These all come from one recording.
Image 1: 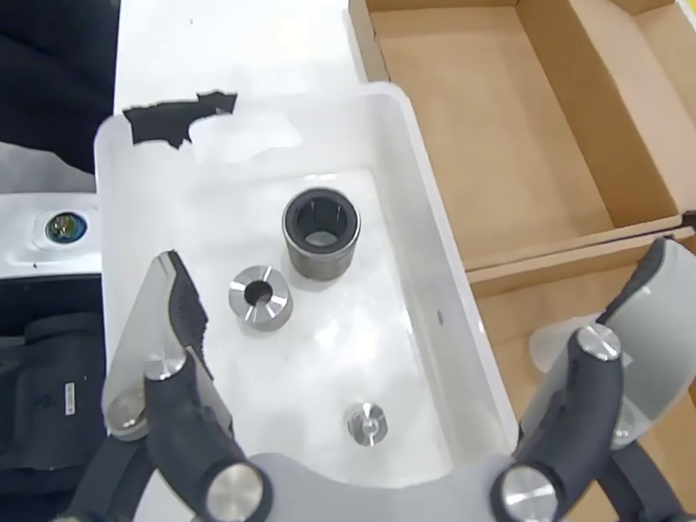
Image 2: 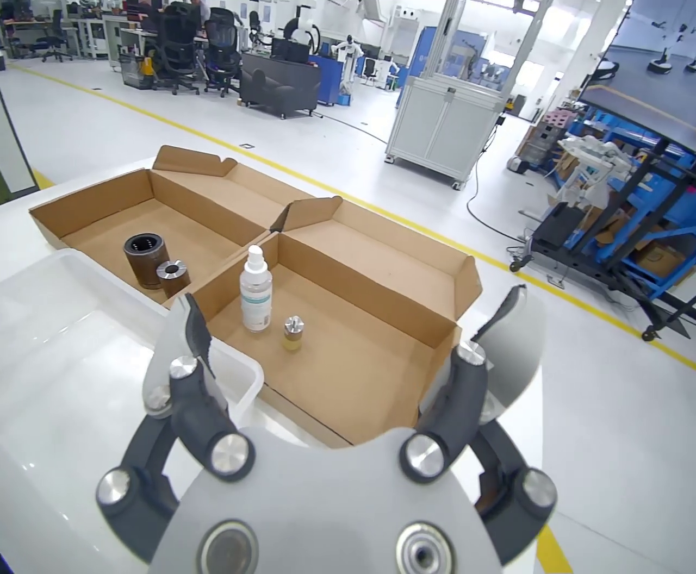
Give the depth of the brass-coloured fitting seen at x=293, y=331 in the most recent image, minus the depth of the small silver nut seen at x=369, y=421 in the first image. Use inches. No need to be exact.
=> 4
